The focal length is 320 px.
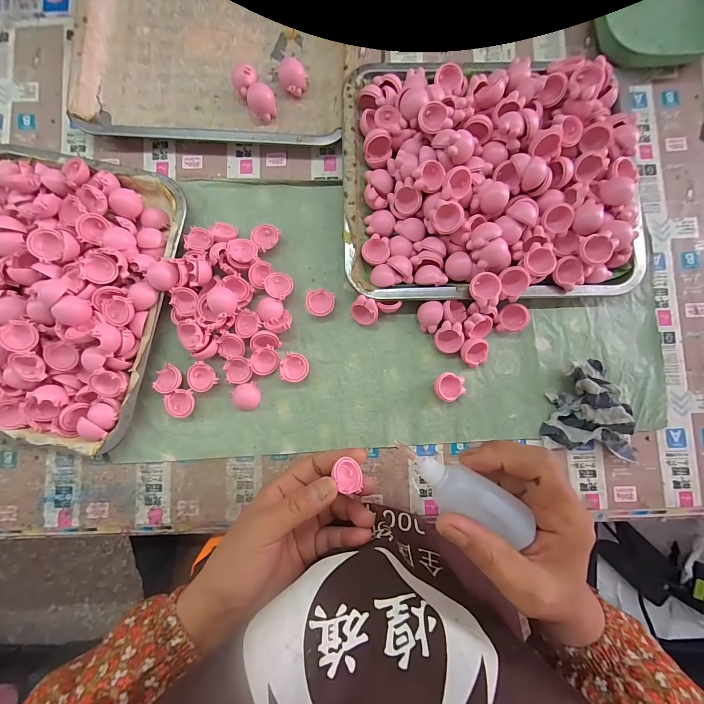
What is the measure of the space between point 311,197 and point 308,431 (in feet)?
0.85

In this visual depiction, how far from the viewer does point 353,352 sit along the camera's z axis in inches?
13.81

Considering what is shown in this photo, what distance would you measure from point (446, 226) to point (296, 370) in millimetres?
210

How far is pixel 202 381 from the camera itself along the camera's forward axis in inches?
13.58

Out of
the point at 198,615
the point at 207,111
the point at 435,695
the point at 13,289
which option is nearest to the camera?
the point at 435,695

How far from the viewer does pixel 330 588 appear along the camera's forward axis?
228mm

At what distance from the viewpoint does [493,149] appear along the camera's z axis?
0.33 meters

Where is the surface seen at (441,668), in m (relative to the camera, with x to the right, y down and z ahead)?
(0.052, 0.184, 0.188)

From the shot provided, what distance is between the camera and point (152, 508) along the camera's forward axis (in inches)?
13.39

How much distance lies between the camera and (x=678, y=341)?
1.143 feet

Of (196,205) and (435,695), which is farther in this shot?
(196,205)

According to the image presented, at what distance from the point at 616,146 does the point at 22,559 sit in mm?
1803

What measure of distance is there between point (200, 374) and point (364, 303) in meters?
0.19

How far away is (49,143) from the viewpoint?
0.37m

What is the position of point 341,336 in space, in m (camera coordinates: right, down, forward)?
(-0.011, -0.017, 0.354)

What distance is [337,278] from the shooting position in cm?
35.9

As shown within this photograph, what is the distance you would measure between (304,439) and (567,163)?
389mm

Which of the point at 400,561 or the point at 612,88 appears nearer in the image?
the point at 400,561

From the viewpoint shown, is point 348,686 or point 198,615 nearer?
point 348,686

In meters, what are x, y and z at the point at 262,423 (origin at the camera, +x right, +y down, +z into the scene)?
(-0.096, 0.076, 0.345)

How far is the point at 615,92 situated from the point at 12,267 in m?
0.64

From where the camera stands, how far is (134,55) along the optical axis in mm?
378

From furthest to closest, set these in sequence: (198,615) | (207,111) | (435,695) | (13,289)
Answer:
(207,111)
(13,289)
(198,615)
(435,695)
